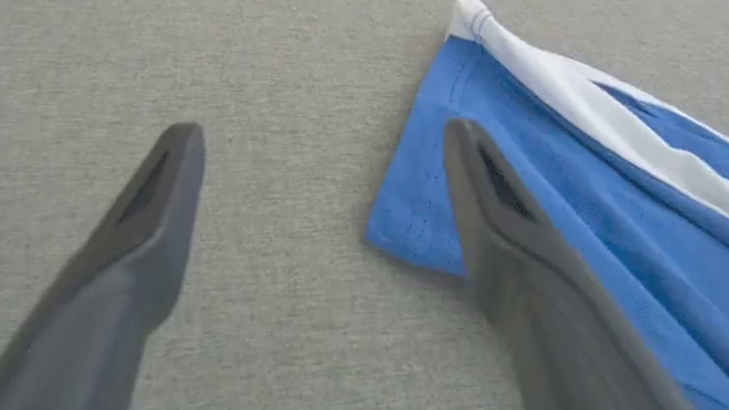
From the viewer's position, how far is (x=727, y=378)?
22.3 centimetres

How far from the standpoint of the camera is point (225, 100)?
257mm

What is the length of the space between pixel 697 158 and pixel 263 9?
0.210 m

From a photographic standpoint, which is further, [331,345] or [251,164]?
[251,164]

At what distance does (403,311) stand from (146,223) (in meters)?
0.148

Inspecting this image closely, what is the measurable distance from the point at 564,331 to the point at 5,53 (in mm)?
251

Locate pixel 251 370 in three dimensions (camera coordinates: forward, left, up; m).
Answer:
(0.202, 0.036, -0.051)

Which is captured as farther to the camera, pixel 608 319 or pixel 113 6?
pixel 113 6

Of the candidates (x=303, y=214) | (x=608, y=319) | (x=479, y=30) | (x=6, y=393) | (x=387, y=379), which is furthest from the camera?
(x=479, y=30)

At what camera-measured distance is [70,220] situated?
0.211 meters

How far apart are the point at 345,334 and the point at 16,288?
10.8 cm

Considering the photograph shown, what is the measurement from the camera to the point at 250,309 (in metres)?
0.212

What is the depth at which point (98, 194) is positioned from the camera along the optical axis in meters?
0.219

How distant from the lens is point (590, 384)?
0.268 ft

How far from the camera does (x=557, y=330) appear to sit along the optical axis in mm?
89

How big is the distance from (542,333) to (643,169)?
0.206 meters

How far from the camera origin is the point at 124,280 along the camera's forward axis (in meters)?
0.081

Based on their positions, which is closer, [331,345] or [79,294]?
[79,294]

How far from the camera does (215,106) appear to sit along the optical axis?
0.254m

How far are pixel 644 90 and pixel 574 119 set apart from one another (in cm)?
8.2

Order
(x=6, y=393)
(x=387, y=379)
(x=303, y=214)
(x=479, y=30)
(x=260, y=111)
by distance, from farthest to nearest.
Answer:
1. (x=479, y=30)
2. (x=260, y=111)
3. (x=303, y=214)
4. (x=387, y=379)
5. (x=6, y=393)

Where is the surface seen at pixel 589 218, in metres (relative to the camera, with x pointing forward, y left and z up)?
(0.255, -0.087, -0.004)

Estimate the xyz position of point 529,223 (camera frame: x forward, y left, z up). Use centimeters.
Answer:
(10.4, -2.6, -0.2)
